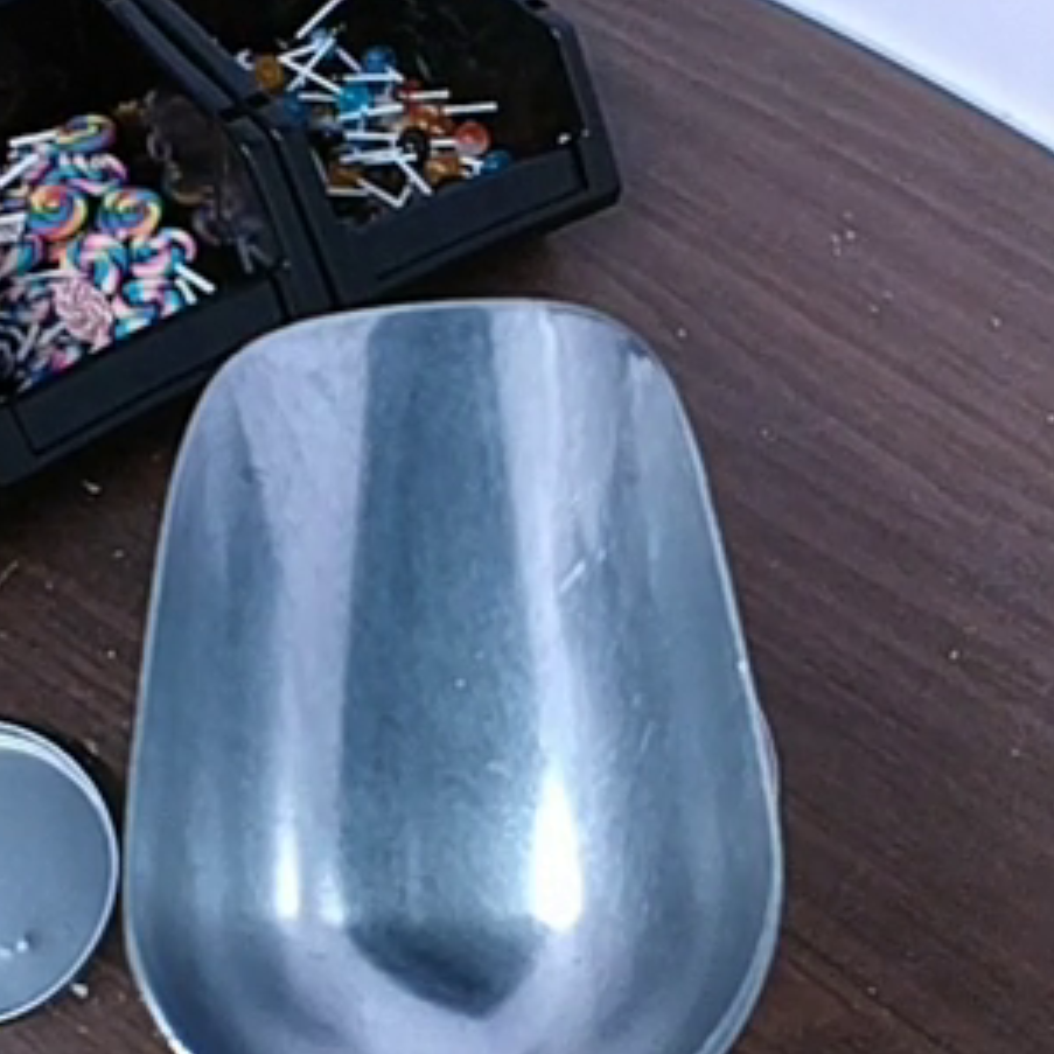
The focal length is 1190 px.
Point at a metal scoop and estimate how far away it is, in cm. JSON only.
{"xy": [460, 838], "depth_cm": 11.9}
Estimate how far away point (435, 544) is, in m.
0.133
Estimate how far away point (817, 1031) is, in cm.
30.4
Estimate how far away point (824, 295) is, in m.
0.431
